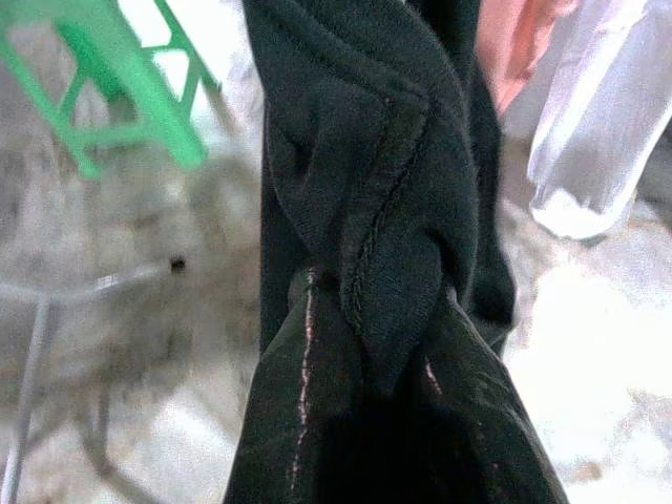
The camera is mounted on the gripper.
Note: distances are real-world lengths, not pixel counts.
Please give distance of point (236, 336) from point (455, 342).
80.3 centimetres
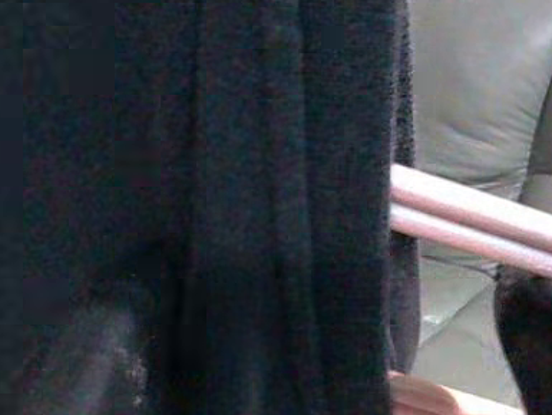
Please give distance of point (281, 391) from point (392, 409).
1.8 centimetres
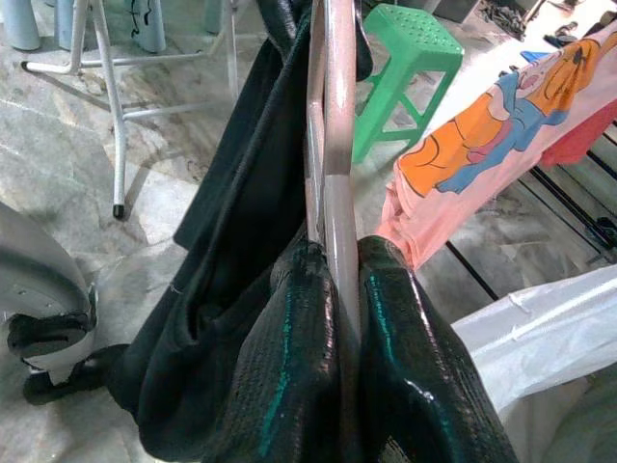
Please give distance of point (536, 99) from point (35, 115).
121.0 centimetres
